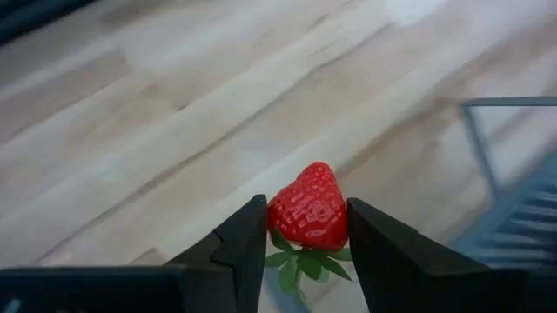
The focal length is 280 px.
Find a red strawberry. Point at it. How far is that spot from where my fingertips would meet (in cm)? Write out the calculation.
Where the fingertips would meet: pixel (307, 208), depth ≈ 11.0 cm
Red strawberry: pixel (308, 205), depth ≈ 10.4 cm
Forward = object depth − fingertip depth = 10.4 − 11.0 = -0.6 cm
Right of the fingertips ≈ 0.0 cm
Down from the fingertips ≈ -0.2 cm
Straight-line distance = √(forward² + right² + down²) = √((-0.6)² + 0.0² + (-0.2)²) = 0.6 cm
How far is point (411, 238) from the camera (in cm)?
7.1
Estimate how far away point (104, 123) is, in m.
0.228
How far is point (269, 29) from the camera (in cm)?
25.9
